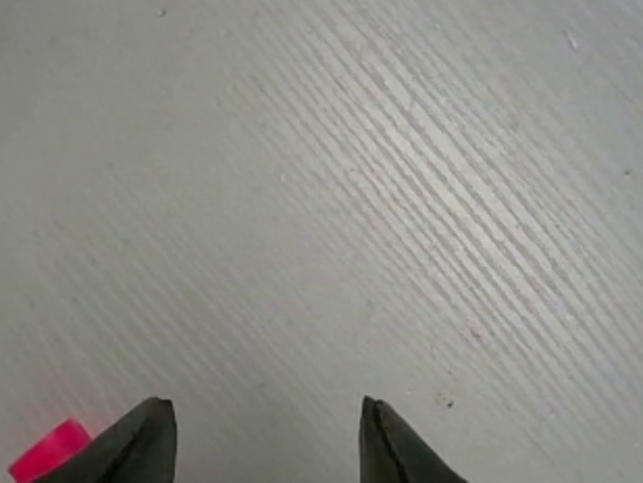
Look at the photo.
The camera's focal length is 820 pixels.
Can you tell how far the spot at pixel x=631, y=202 is from the camera? 25.5 cm
Can you tell how far the spot at pixel x=442, y=244 is from the camera? 25.7 cm
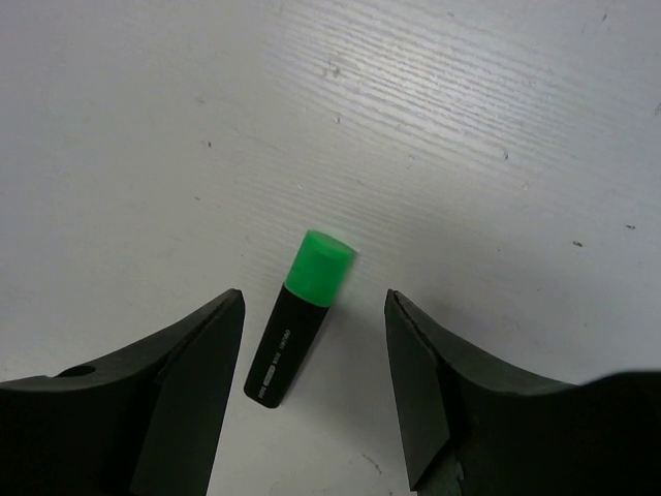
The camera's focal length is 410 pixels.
Can you tell how far the spot at pixel x=207, y=450 is from the camera? 10.8 cm
Can you tell how far the spot at pixel x=46, y=321 is from the camera? 27.7 cm
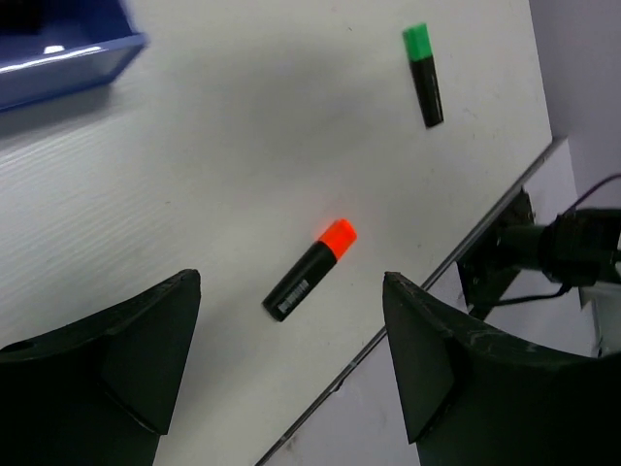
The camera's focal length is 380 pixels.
Can you tell how far the spot at pixel x=441, y=310 is from the camera? 10.0 cm
Can you tell how far the spot at pixel x=592, y=353 is from the camera? 85.9 cm
